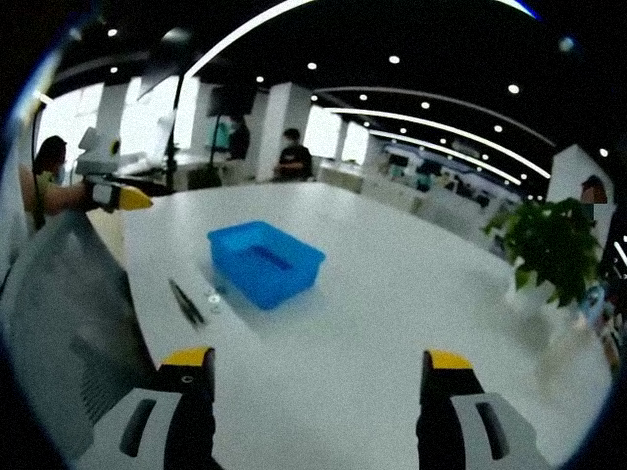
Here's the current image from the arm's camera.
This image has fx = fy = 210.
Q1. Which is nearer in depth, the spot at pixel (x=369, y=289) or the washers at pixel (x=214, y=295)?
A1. the washers at pixel (x=214, y=295)

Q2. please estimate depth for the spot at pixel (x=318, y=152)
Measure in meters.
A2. 5.12 m

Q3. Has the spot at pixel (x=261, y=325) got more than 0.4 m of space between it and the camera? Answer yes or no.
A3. no

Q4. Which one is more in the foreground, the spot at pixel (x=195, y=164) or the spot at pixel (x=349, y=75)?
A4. the spot at pixel (x=195, y=164)

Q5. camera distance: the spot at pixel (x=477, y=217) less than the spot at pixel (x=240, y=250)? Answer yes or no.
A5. no

